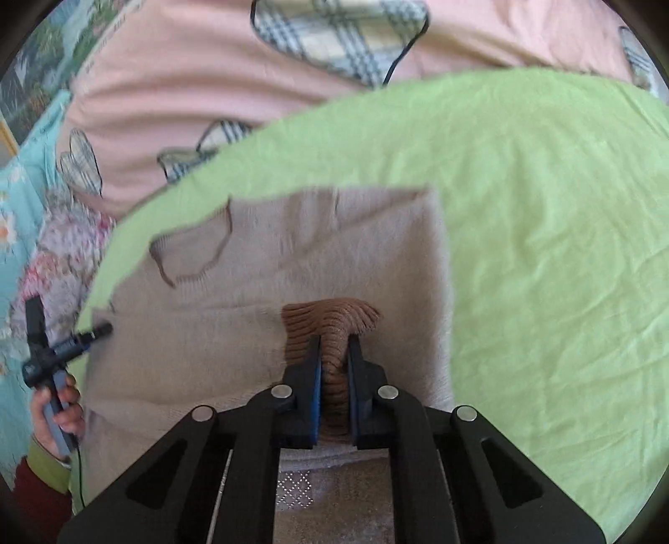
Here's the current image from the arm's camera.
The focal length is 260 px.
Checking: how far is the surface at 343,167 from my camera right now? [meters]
0.225 meters.
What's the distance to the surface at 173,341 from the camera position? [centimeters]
18.8 centimeters.
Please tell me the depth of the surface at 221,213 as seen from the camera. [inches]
9.9 inches.
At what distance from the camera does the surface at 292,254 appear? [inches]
7.5 inches.
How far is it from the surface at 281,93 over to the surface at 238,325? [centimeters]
28.3 centimeters.
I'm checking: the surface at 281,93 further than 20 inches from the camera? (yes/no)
No.
